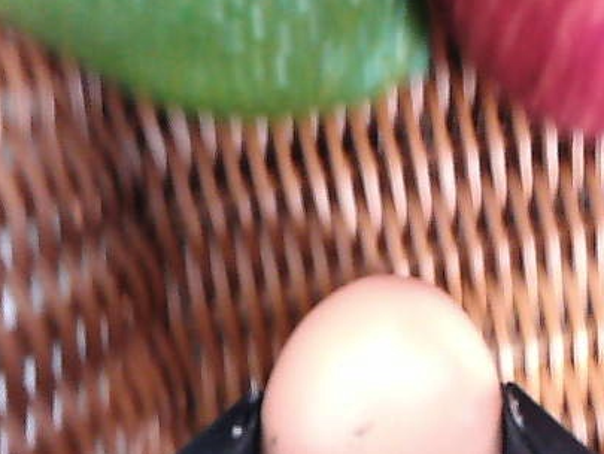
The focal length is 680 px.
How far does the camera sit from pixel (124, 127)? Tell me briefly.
The estimated depth of pixel (124, 127) from the camera is 136mm.
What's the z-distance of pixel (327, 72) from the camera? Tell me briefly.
From the viewpoint of this photo, pixel (327, 72) is 97mm away.
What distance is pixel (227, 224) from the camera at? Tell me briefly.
From the lens, pixel (227, 224) is about 138mm away.
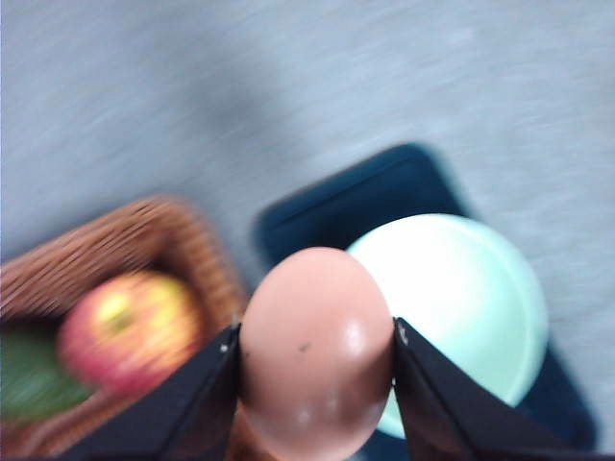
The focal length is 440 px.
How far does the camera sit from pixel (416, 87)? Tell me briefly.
The estimated depth of pixel (416, 87) from the camera is 387mm.
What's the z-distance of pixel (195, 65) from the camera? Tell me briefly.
From the viewpoint of this photo, pixel (195, 65) is 383mm away.
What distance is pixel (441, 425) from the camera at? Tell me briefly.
From the lens, pixel (441, 425) is about 82mm away.
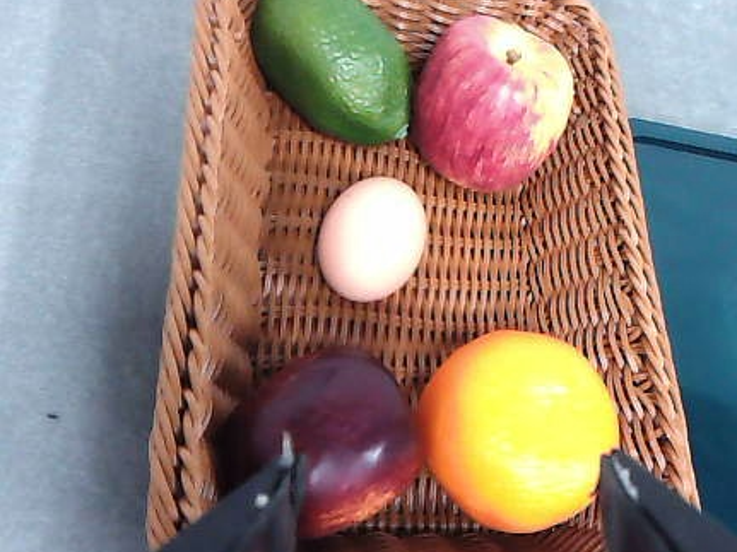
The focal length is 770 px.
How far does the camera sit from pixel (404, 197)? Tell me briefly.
The estimated depth of pixel (404, 197) from the camera is 327mm.
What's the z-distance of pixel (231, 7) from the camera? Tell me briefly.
From the viewpoint of this photo, pixel (231, 7) is 333mm away.
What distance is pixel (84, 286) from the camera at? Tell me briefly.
From the lens, pixel (84, 286) is about 327mm away.
